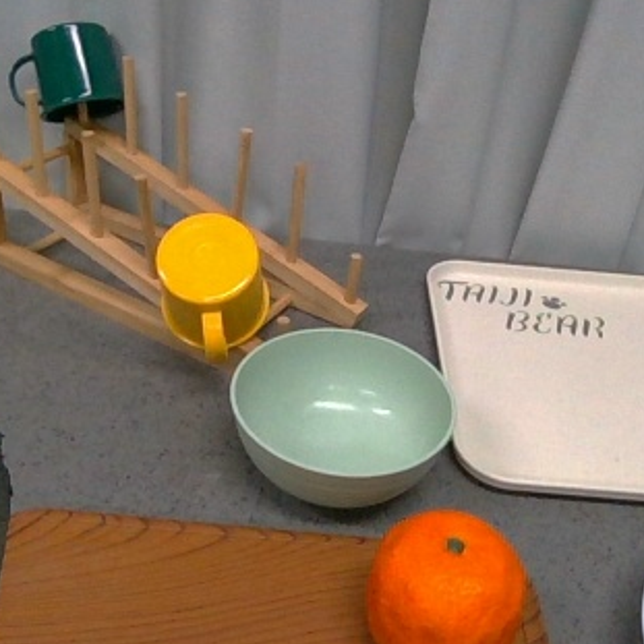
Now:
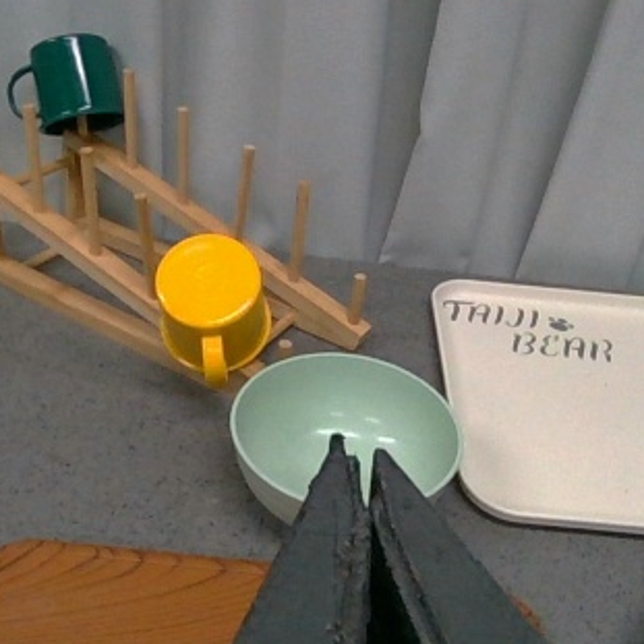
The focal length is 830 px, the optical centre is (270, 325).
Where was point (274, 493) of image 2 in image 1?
[275, 463]
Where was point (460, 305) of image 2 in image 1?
[455, 285]
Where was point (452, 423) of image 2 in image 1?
[446, 396]
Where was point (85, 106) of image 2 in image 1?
[86, 93]
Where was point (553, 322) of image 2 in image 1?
[547, 300]
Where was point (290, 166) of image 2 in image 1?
[287, 151]
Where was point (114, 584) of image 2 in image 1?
[120, 549]
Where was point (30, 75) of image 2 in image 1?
[31, 63]
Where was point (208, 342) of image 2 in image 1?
[207, 318]
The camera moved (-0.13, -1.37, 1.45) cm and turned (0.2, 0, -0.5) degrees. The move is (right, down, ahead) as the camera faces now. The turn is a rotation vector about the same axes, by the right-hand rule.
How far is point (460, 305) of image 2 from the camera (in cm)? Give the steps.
Same point in image 1: (455, 285)
Lens distortion: small
Corrected for the turn = (455, 285) rotated by (-0.2, 0, 0.5) degrees = (455, 290)
Disparity in y = 290 − 305 = -15 px
Pixels from centre = 290 − 325 = -35 px
Depth = (focal length × move down − pixels from centre × move ahead) / disparity = (830 × (-1.37) − (-35) × 1.45) / (-15) = (-1137.1 − (-50.75)) / (-15) = -1086.35 / (-15) = 72.4 cm
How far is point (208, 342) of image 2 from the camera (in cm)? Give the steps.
Same point in image 1: (207, 318)
Lens distortion: small
Corrected for the turn = (207, 318) rotated by (-0.2, 0, 0.5) degrees = (207, 320)
Disparity in y = 320 − 342 = -22 px
Pixels from centre = 320 − 325 = -5 px
Depth = (focal length × move down − pixels from centre × move ahead) / disparity = (830 × (-1.37) − (-5) × 1.45) / (-22) = (-1137.1 − (-7.25)) / (-22) = -1129.85 / (-22) = 51.4 cm
